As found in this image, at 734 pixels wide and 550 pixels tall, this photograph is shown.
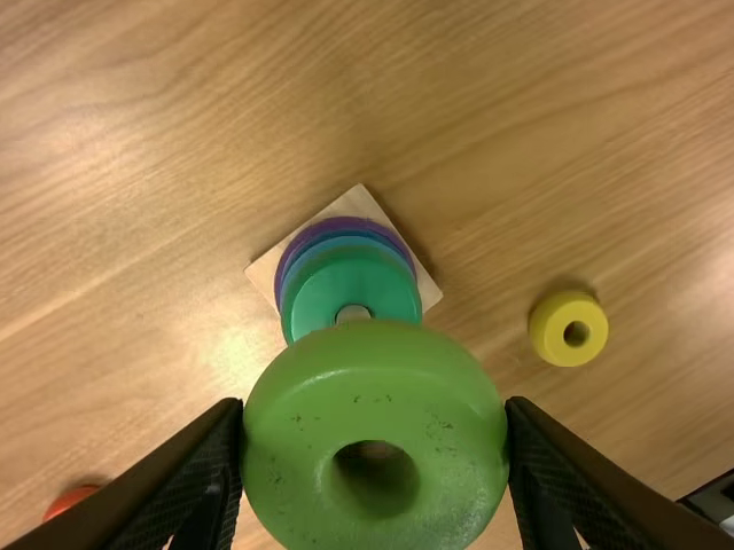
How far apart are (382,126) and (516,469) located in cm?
21.9

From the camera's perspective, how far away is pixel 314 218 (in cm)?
25.2

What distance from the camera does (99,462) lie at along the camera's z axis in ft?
0.925

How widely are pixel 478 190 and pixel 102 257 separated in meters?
0.228

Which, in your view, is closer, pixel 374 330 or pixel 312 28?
pixel 374 330

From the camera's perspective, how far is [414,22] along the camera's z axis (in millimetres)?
256

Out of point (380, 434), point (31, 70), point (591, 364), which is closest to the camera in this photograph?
point (380, 434)

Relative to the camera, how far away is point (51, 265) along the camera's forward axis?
0.258m

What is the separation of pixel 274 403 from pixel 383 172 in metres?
0.211

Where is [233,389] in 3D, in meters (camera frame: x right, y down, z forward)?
(-0.087, 0.074, 0.283)

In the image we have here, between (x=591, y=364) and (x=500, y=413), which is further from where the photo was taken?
(x=591, y=364)

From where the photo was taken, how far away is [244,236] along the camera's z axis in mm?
267

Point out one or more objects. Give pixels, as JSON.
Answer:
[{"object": "peg", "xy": [352, 313]}, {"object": "light green ring", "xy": [299, 425]}, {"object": "yellow ring", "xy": [549, 332]}]

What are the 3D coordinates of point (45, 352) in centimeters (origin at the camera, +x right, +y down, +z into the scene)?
(-19.5, 4.8, 26.6)

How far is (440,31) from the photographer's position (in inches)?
10.17

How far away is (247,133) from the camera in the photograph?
0.257 meters

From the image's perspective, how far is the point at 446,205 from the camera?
0.909 ft

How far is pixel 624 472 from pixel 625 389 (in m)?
0.295
